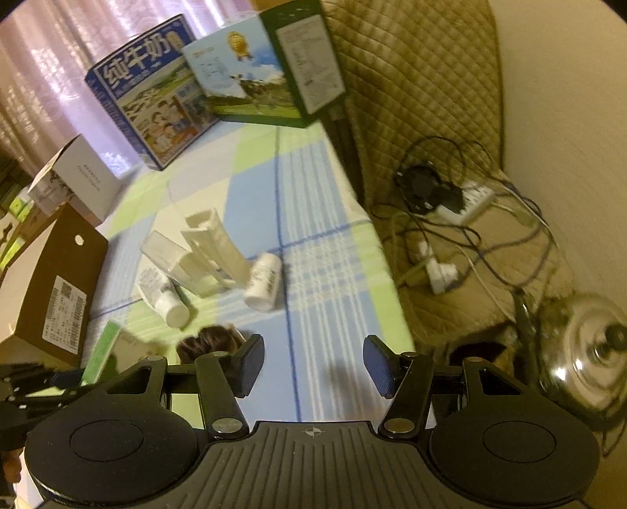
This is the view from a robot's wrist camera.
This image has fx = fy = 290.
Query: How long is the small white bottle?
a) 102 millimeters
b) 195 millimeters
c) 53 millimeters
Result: c)
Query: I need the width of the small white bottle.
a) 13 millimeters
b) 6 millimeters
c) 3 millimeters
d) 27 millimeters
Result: d)
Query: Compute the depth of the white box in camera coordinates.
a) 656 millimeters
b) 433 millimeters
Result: b)
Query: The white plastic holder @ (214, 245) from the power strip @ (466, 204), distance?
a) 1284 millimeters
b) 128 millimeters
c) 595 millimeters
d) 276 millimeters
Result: c)
